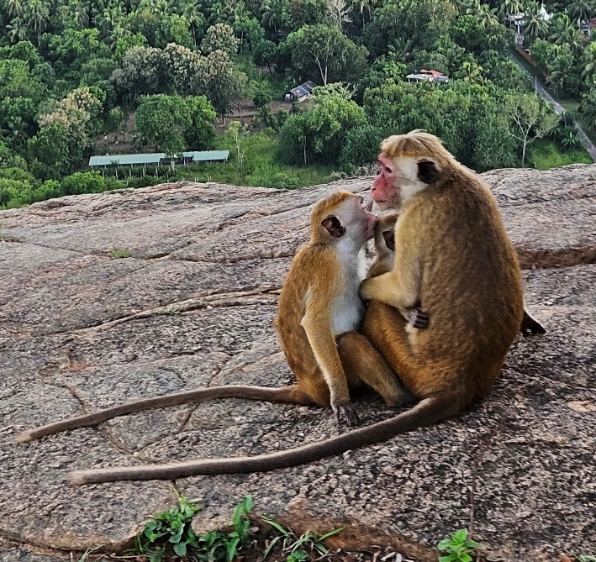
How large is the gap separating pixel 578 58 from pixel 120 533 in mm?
36624

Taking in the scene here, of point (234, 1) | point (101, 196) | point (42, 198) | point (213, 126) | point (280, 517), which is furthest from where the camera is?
point (234, 1)

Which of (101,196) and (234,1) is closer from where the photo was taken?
(101,196)

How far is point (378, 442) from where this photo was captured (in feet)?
8.79

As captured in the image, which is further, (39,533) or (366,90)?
(366,90)

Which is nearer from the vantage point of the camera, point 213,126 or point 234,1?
point 213,126

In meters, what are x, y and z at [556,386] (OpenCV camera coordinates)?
(1.03, 0.42, 3.03)

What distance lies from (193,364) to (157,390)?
0.33 m

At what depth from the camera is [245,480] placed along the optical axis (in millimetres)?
2656

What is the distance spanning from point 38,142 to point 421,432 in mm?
30191

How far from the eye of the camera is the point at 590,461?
102 inches

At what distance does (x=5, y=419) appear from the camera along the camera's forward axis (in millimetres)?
3463

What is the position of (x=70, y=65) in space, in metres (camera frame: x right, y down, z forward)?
(-11.38, -10.79, 37.97)

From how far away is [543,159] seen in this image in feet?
94.6

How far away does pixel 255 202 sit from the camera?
7.39 m

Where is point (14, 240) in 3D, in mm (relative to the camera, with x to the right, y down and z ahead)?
(-2578, -367, 6918)

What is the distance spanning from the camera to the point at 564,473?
2.54 m

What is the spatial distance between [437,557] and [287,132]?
93.7 ft

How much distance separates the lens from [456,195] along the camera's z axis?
2.75 m

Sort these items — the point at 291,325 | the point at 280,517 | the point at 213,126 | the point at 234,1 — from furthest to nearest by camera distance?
1. the point at 234,1
2. the point at 213,126
3. the point at 291,325
4. the point at 280,517

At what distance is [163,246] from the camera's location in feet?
19.5

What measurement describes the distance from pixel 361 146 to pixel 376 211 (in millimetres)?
26003

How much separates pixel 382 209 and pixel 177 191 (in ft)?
20.4
